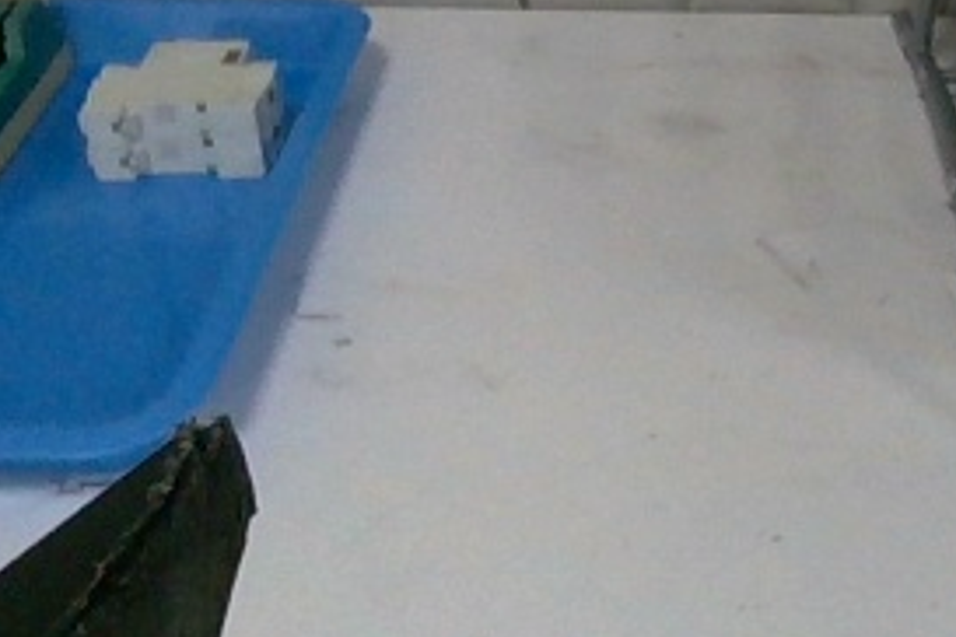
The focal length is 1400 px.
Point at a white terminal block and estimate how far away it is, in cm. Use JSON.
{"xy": [194, 106], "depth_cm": 61.0}
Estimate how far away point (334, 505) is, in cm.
45.5
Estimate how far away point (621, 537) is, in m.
0.444
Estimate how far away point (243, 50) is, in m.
0.658
